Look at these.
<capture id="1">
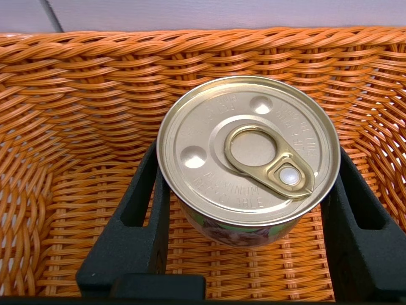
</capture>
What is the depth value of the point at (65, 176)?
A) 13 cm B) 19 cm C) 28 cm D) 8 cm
B)
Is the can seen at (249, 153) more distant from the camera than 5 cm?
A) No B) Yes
B)
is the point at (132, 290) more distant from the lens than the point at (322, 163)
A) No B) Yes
A)
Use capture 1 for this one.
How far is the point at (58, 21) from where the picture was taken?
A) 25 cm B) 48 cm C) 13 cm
C)
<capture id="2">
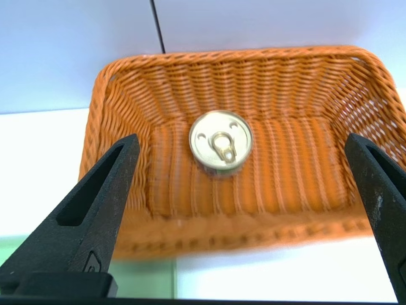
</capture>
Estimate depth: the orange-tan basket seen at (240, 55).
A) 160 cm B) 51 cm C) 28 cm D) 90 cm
C)
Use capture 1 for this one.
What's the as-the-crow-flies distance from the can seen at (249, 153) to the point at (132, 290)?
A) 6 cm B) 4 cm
A)
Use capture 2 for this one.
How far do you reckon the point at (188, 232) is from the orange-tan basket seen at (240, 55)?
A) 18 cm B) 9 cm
A)
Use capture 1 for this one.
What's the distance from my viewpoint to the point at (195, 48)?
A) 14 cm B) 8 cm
A)
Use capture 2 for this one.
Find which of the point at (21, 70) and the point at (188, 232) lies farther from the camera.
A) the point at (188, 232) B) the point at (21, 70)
B)
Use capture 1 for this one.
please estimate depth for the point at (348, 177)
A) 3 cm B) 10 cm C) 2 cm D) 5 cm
B)
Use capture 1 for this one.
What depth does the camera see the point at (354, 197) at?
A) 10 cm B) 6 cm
A)
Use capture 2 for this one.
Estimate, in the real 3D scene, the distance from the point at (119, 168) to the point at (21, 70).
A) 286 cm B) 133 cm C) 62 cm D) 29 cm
D)
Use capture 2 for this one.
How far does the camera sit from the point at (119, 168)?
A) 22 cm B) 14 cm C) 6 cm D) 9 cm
D)
